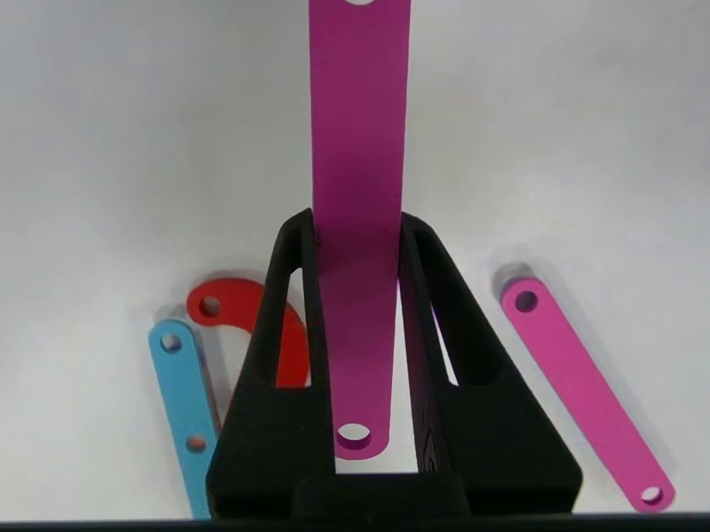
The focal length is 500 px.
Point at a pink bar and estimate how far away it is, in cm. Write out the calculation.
Position in the image: (554, 345)
Endpoints: (567, 409), (606, 384)
Size in the image = √((606 − 567)² + (409 − 384)²) = 46 px
Physical size ≈ 2.0 cm
Distance from the camera = focal length × physical size / size in the image = 500 × 2.0 / 46 = 21.7 cm
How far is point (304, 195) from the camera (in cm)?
21.1
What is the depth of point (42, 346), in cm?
23.3
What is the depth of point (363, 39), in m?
0.104
